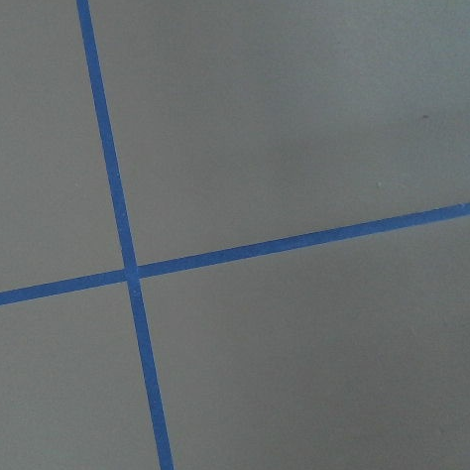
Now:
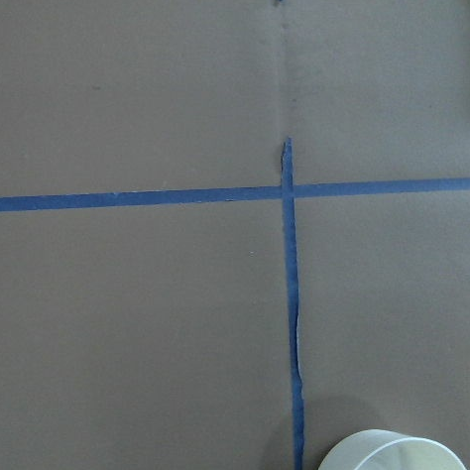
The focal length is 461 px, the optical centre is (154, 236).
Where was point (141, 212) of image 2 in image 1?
out of view
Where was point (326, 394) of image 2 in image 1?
out of view
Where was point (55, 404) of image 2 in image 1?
out of view
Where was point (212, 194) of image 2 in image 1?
out of view
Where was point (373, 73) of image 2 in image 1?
out of view
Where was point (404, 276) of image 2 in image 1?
out of view
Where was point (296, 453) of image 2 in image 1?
out of view
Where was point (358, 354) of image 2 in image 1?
out of view
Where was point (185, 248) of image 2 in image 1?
out of view
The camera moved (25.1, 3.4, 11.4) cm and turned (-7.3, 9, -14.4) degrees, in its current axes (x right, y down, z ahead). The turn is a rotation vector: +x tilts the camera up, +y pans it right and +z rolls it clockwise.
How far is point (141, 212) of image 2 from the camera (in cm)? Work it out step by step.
In image 1: out of view, so can't triangulate
Depth ≈ 29.1 cm
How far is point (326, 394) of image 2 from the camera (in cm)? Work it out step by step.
In image 1: out of view, so can't triangulate
Depth ≈ 31.2 cm
